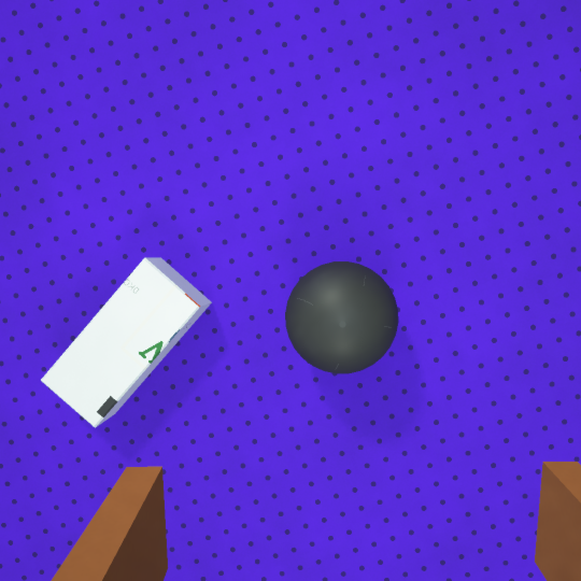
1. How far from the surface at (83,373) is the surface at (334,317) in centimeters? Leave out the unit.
12
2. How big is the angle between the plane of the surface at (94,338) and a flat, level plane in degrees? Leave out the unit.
0
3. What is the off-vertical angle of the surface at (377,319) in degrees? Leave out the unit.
55
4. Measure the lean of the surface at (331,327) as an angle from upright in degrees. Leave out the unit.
80
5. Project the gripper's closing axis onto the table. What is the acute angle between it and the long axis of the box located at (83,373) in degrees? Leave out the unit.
48
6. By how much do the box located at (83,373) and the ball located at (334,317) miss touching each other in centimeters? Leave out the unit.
4
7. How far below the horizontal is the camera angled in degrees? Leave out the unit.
84
